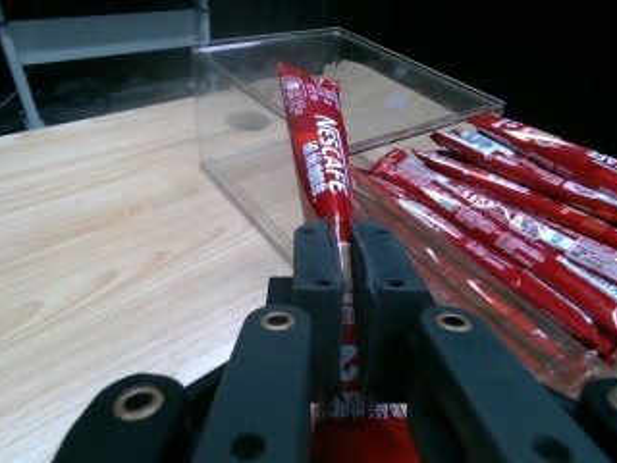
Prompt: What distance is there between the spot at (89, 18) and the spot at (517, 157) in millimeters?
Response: 1687 millimeters

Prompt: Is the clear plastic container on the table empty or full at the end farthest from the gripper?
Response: Empty

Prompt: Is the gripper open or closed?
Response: The gripper is closed around an item it is holding.

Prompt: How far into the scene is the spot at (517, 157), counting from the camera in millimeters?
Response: 264 millimeters

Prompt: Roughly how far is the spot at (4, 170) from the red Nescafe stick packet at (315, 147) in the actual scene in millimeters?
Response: 346 millimeters

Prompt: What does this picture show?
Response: A dark gripper holds a red Nescafe stick packet over a light wooden table, with a clear plastic container behind it and more red packets lying to the right.

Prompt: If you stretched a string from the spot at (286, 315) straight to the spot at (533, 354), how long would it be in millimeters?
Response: 152 millimeters

